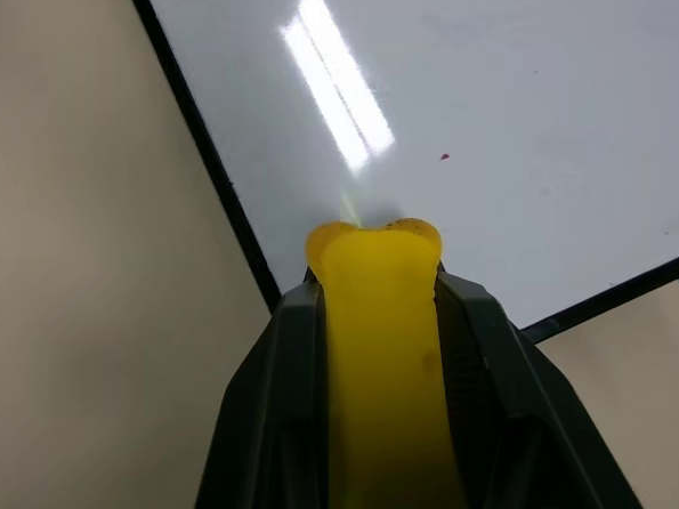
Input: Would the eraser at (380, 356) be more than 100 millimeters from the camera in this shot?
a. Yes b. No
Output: b.
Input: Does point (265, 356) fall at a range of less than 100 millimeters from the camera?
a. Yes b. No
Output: a.
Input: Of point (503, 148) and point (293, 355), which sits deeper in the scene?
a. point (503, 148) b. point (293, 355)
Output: a.
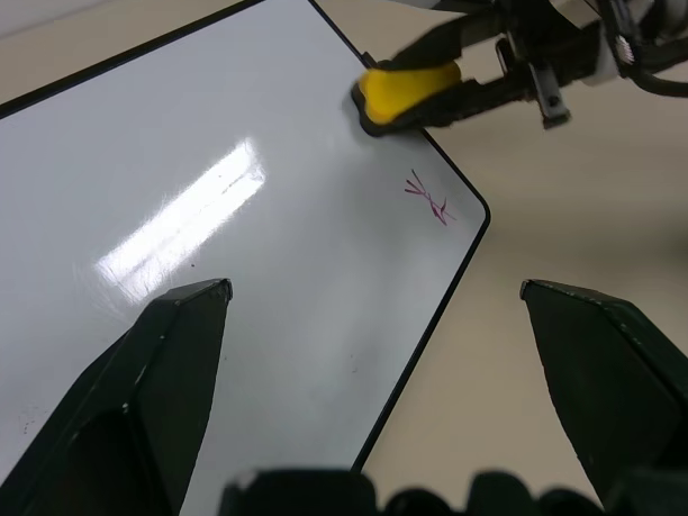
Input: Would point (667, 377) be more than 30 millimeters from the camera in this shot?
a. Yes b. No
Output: a.
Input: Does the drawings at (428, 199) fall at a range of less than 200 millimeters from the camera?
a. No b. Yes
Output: a.
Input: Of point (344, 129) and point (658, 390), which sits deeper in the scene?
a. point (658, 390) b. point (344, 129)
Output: b.
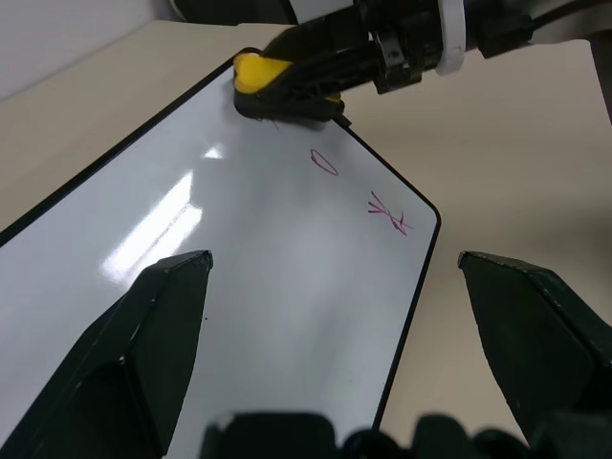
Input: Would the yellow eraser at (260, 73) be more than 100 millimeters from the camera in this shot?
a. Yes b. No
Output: a.
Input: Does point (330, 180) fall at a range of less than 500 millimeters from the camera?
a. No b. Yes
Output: b.
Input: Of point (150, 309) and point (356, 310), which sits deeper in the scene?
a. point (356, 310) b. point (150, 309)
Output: a.
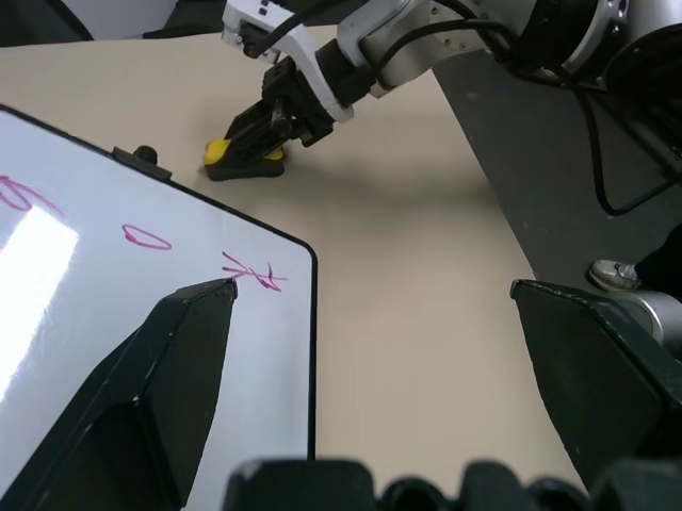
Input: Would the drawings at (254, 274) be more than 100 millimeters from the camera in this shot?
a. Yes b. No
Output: a.
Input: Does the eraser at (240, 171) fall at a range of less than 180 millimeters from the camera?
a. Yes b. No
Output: b.
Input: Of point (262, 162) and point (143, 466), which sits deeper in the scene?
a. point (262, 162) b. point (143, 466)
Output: a.
